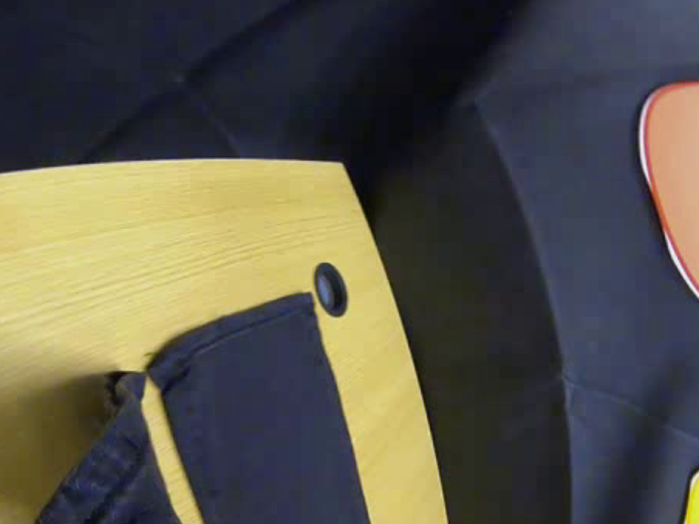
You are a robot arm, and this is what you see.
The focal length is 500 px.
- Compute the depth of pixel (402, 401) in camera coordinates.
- 53.5 centimeters
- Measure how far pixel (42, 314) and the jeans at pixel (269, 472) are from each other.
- 19.3 centimeters
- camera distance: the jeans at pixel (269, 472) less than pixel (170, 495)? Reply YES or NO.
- NO
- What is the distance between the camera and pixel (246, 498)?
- 27.4 centimeters
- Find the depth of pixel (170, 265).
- 29.4 centimeters
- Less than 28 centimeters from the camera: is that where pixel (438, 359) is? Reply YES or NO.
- NO
